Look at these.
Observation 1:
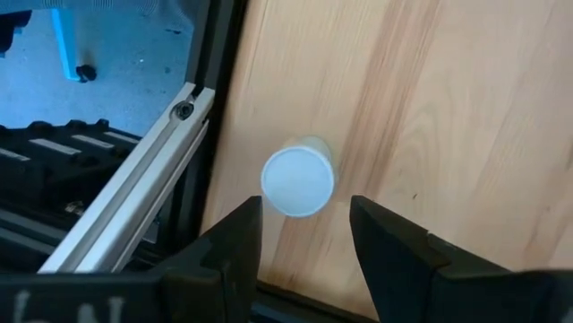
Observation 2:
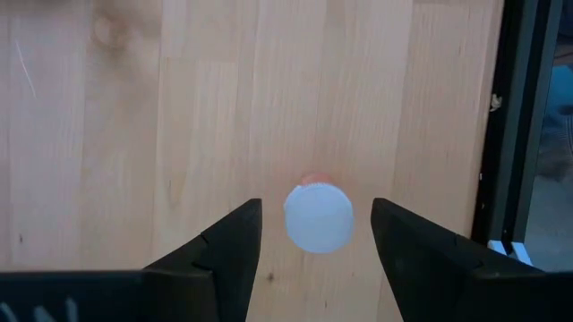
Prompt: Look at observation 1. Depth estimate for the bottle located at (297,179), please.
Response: Maybe 10.4 cm.

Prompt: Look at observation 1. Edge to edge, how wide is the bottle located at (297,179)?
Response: I'd estimate 2.8 cm.

